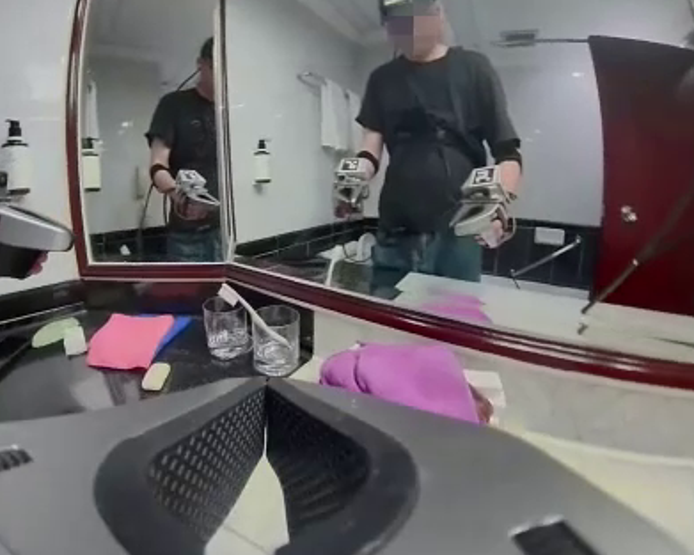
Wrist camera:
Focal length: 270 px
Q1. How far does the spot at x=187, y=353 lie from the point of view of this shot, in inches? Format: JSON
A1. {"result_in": 17}

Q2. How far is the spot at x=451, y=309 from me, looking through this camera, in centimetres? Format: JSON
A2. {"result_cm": 45}

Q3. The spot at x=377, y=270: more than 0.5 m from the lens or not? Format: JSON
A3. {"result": true}

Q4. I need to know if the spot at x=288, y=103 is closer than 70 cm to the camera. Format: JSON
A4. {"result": false}

